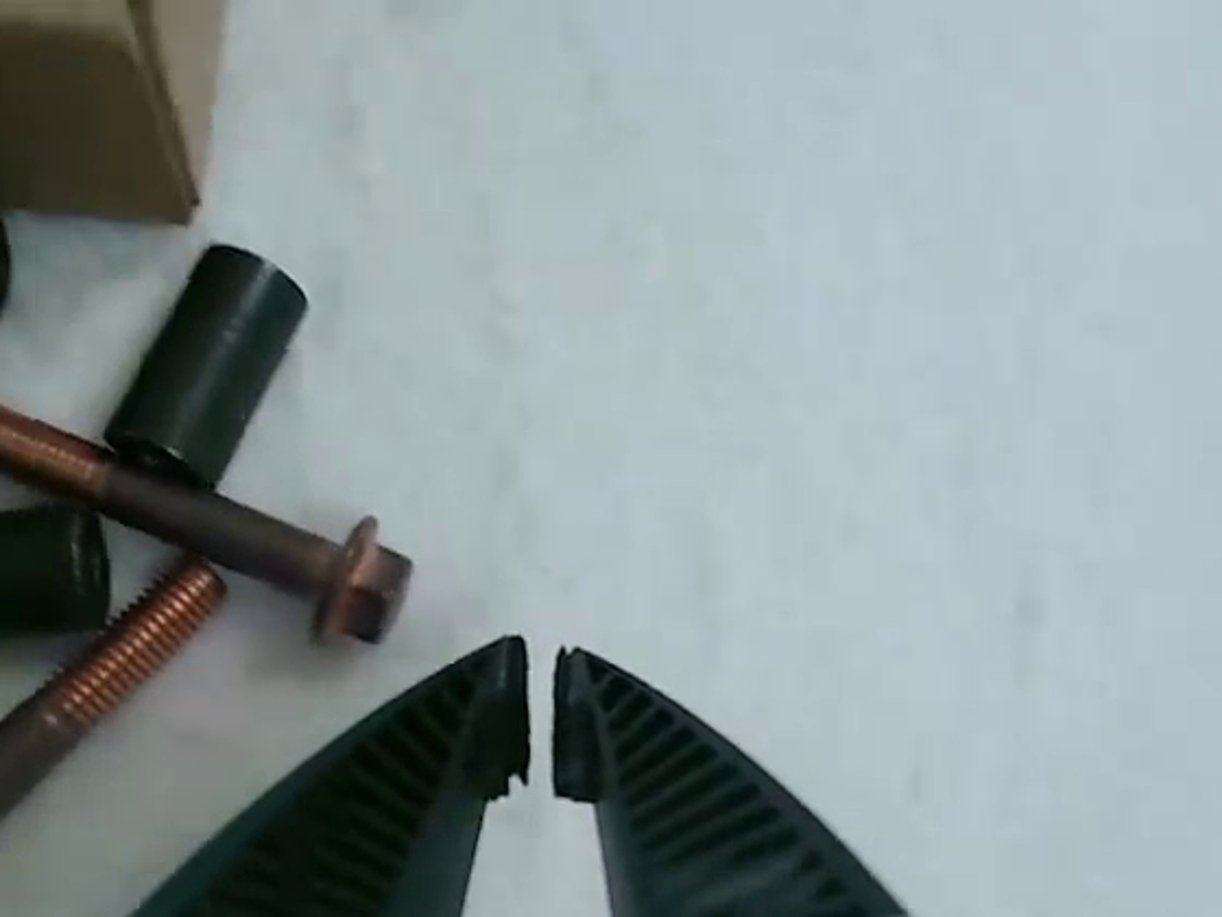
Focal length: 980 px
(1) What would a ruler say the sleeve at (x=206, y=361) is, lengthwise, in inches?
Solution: 1.3 inches
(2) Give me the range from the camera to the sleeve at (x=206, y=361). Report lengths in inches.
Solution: 5.5 inches
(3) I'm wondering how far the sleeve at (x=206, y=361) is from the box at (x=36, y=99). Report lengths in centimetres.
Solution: 3.9 centimetres
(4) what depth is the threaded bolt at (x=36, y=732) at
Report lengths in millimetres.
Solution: 128 millimetres
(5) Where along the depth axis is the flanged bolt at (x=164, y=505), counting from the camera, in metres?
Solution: 0.139 metres
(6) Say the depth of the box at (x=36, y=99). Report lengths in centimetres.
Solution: 12.8 centimetres
